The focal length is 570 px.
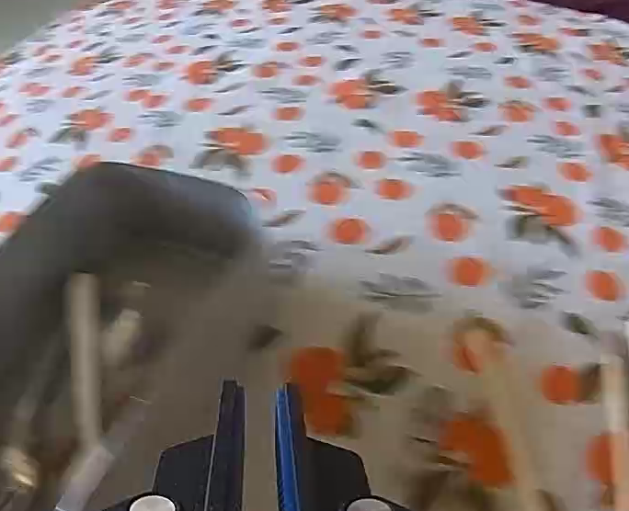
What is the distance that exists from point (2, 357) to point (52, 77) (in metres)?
0.35

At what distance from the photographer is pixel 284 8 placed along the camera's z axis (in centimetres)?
56.4

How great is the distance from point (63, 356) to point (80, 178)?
95 millimetres

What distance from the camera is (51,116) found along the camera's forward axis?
1.451 ft

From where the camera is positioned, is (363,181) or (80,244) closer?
(80,244)

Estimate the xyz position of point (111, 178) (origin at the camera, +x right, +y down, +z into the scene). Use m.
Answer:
(-0.108, -0.042, 0.289)

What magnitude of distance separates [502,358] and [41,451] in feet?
0.71

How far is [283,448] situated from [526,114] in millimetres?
367

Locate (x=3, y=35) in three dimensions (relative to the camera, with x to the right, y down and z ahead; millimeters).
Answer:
(-404, -295, 625)

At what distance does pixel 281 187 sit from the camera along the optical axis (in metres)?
0.35

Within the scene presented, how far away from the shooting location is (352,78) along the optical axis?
0.44 metres

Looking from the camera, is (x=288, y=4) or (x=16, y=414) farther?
(x=288, y=4)

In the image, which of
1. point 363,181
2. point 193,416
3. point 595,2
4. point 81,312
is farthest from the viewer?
point 595,2

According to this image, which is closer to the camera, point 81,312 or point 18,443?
point 18,443

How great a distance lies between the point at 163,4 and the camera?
61.8 centimetres

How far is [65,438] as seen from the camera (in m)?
0.23

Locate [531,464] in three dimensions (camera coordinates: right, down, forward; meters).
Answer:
(0.092, 0.086, 0.213)

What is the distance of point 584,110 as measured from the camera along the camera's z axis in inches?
15.66

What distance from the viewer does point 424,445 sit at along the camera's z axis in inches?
8.82

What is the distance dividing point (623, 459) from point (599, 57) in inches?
15.71

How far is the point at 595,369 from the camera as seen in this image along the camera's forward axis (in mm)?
242

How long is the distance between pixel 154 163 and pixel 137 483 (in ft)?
0.80

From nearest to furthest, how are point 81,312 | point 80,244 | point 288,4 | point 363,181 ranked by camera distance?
point 81,312
point 80,244
point 363,181
point 288,4
